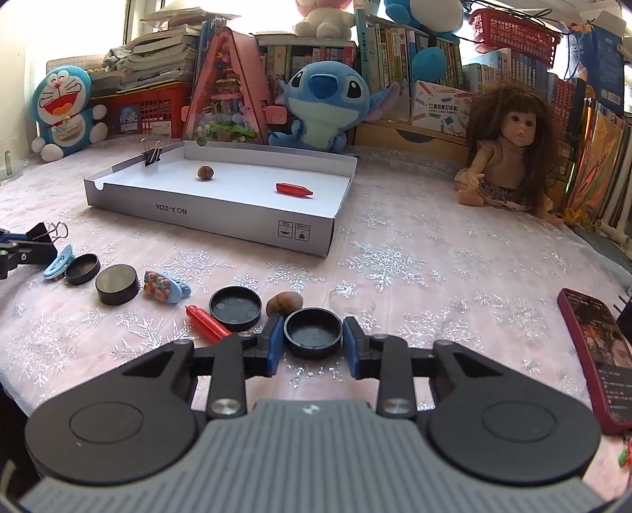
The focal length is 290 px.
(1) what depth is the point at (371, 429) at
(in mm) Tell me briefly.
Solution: The camera is separated from the point at (371, 429) by 49 millimetres.
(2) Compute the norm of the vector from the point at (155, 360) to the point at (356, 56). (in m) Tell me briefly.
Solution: Measured point to point, the point at (155, 360) and the point at (356, 56) are 0.618 metres apart.
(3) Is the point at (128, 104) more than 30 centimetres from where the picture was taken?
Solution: Yes.
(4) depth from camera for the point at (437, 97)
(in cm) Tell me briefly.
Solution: The range from the camera to the point at (437, 97) is 48.3 centimetres.
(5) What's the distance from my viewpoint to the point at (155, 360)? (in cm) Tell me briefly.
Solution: The camera sees the point at (155, 360) at a depth of 7.4 centimetres.
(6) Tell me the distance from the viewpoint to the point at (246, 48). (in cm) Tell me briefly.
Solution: The range from the camera to the point at (246, 48) is 43.5 centimetres.
